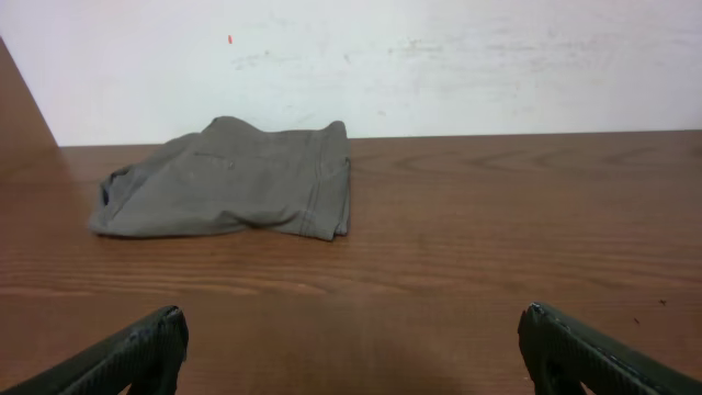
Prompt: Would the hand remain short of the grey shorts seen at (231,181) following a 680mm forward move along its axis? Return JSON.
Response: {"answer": false}

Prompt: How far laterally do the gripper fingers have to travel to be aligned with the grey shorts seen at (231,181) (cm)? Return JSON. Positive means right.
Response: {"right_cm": -15}

